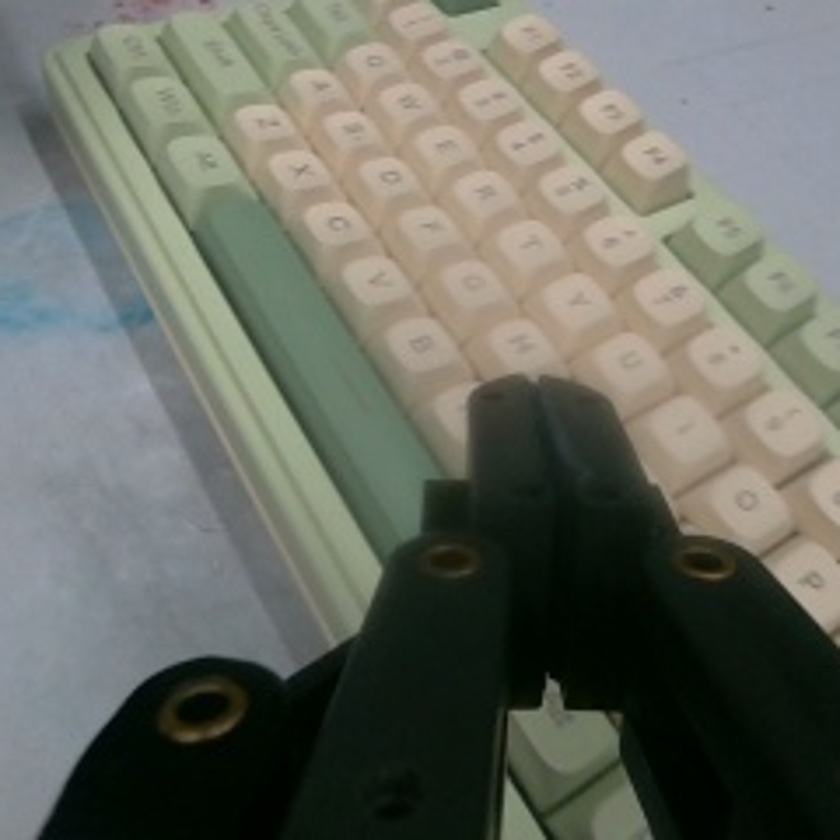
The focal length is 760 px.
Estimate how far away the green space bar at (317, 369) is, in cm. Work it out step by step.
Real size ≈ 1.8 cm
Opposite edges: (280, 391), (359, 345)
Size in pixels = √((359 − 280)² + (391 − 345)²) = 91 px
Depth = focal length × real size ÷ size in pixels = 760 × 1.8 ÷ 91 = 15.0 cm
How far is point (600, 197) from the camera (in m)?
0.186
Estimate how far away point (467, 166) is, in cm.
19.1
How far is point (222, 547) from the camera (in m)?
0.156
